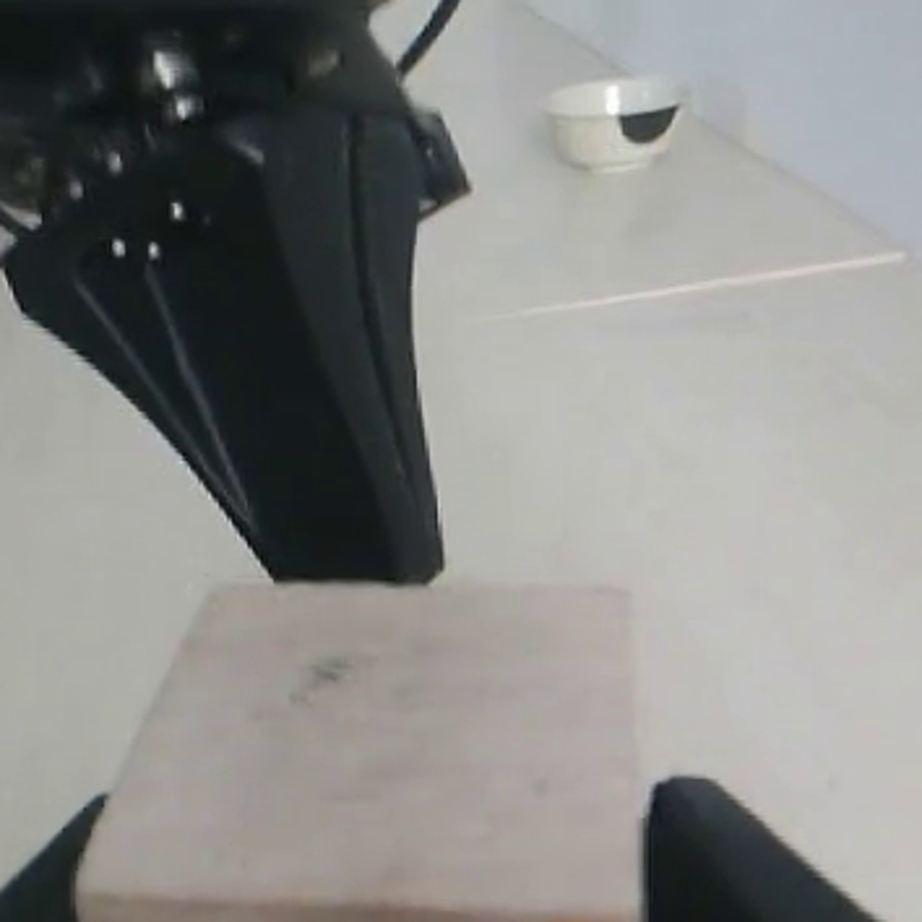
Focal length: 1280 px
Input: Suppose the small white bowl at (613,123) gets nudged to the left in the picture; would it end up more centred?
Output: yes
Input: Gust hitting the small white bowl at (613,123) on its centre-facing side: would it move right or left in the photo?
Output: right
